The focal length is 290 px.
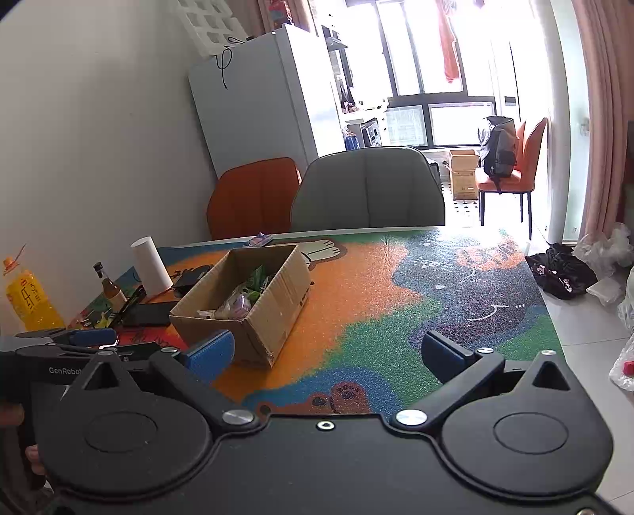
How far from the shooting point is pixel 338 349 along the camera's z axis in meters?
0.415

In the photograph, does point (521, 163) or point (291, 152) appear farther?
point (521, 163)

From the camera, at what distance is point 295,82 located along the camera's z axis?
97.6 centimetres

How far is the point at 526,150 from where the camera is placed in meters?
1.476

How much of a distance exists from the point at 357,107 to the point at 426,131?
0.803 m

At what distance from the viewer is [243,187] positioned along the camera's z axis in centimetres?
116.0

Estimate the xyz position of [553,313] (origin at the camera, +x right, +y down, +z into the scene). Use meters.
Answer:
(1.174, 0.269, 1.178)

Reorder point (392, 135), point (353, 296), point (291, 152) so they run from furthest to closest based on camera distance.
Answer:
point (392, 135) > point (291, 152) > point (353, 296)

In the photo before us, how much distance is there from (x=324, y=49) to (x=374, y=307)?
138.4cm

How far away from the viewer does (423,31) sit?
226.1 cm

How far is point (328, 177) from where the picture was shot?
0.894 metres

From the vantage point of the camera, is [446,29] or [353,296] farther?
[446,29]

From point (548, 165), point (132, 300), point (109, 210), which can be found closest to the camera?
point (132, 300)

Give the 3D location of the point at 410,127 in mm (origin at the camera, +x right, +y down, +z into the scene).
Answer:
(935, -1484, 2933)

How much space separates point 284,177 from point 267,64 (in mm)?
475

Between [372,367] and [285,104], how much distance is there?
1029 mm

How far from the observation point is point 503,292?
1.406 ft

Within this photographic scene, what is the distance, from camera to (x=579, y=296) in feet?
3.913

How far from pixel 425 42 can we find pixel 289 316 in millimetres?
3234

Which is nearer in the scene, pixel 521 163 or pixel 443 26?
pixel 521 163

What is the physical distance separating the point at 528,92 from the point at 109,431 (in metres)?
2.508

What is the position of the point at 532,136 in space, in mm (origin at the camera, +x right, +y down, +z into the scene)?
(1286, -784, 1387)

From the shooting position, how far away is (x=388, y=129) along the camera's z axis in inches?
107.37
